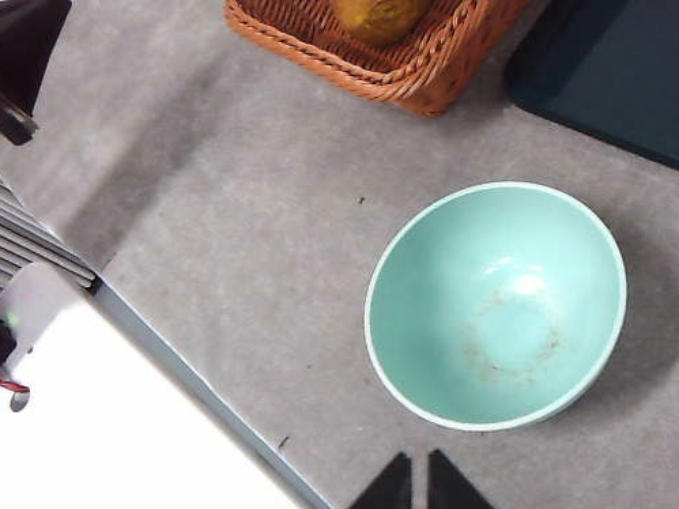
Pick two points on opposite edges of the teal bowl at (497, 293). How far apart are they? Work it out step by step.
Physical size ≈ 11.7 cm
Opposite edges: (365, 306), (625, 306)
Apparent size = 625 − 365 = 260 px
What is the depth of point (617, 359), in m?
0.30
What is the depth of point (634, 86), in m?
0.34
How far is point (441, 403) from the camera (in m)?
0.28
